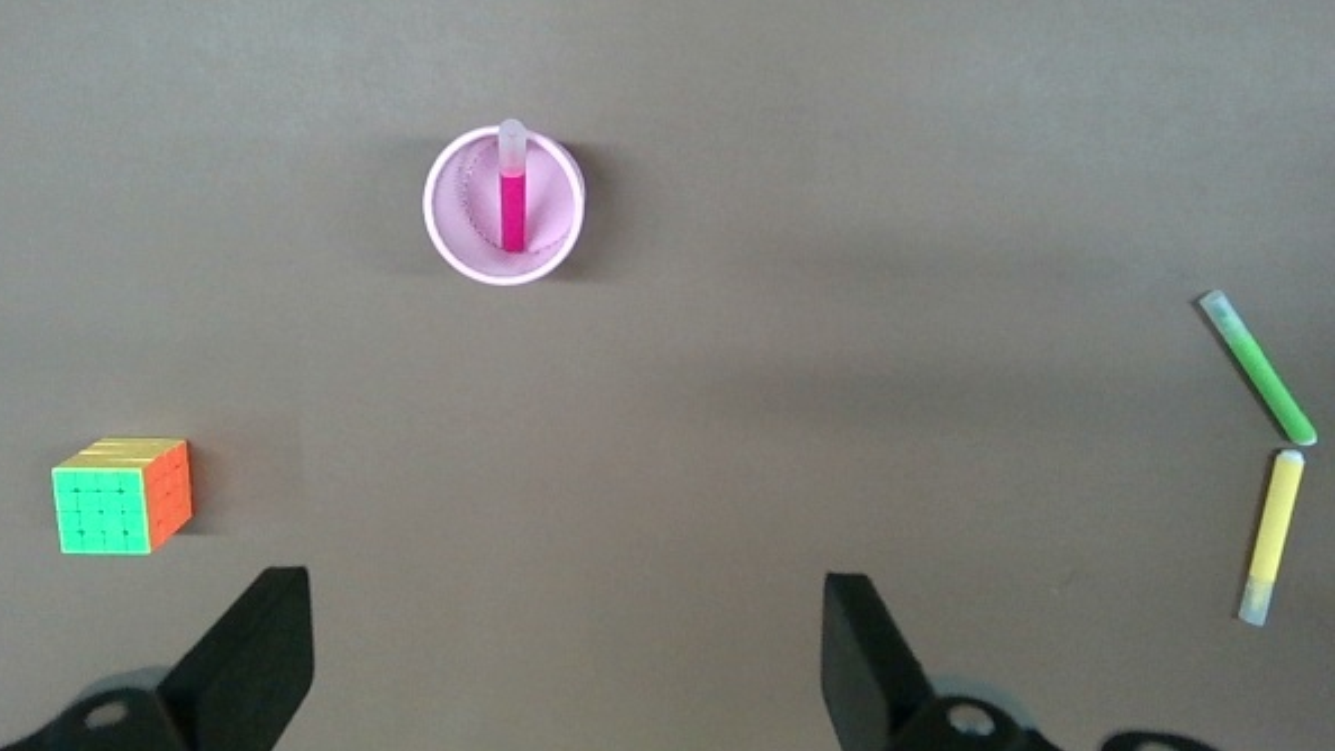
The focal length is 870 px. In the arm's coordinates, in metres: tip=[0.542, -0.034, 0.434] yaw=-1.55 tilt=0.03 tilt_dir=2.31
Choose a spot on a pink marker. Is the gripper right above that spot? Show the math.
Pink marker: at (511, 196)
Where the gripper would land: (622, 316)
Offset right in the picture ≈ -0.062 m
Offset up in the picture ≈ 0.083 m
Picture right, in the arm's axes = (cos(yaw), sin(yaw)) = (cos(-1.55), sin(-1.55)) = (0.021, -1.000)
Picture up, in the arm's axes = (-sin(yaw), cos(yaw)) = (1.000, 0.021)
Move = offset right * picture right + offset up * picture up = -0.062 * (0.021, -1.000) + 0.083 * (1.000, 0.021) = (0.082, 0.064) m
Goal = tip + move = (0.542, -0.034) + (0.082, 0.064) = (0.624, 0.030) m
Length of the move = sqrt(0.082^2 + 0.064^2) = 0.104 m
Lined up (within 0.02 m)? 0.104 >= 0.02, so no
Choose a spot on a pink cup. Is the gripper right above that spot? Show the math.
Pink cup: at (448, 230)
Where the gripper would land: (622, 316)
Offset right in the picture ≈ -0.101 m
Offset up in the picture ≈ 0.064 m
Picture right, in the arm's axes = (cos(yaw), sin(yaw)) = (cos(-1.55), sin(-1.55)) = (0.021, -1.000)
Picture up, in the arm's axes = (-sin(yaw), cos(yaw)) = (1.000, 0.021)
Move = offset right * picture right + offset up * picture up = -0.101 * (0.021, -1.000) + 0.064 * (1.000, 0.021) = (0.062, 0.102) m
Goal = tip + move = (0.542, -0.034) + (0.062, 0.102) = (0.604, 0.068) m
Length of the move = sqrt(0.062^2 + 0.102^2) = 0.119 m
Lined up (within 0.02 m)? 0.119 >= 0.02, so no
